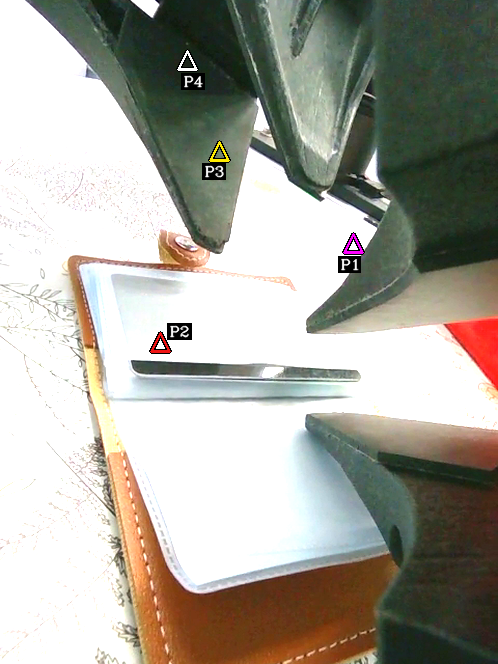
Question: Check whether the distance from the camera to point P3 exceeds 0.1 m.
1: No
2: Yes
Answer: 2

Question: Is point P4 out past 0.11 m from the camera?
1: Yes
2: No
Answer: 1

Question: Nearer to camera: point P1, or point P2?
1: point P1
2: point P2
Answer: 2

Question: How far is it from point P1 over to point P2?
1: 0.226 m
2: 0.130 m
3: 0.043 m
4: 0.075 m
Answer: 1

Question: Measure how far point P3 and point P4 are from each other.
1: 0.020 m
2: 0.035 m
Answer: 2

